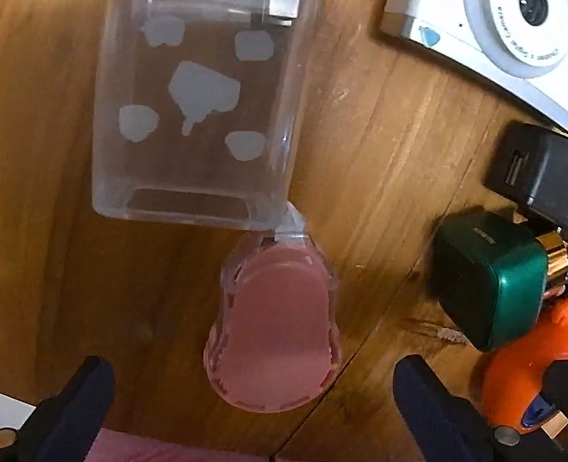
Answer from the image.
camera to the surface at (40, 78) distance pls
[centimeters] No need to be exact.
8 cm.
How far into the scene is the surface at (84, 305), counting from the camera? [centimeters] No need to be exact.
11 cm.
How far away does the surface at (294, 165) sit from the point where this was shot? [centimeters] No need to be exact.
10 cm.
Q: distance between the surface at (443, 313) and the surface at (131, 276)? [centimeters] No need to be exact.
12 cm.
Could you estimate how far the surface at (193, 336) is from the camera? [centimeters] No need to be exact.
13 cm.
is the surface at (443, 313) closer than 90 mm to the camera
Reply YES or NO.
NO.
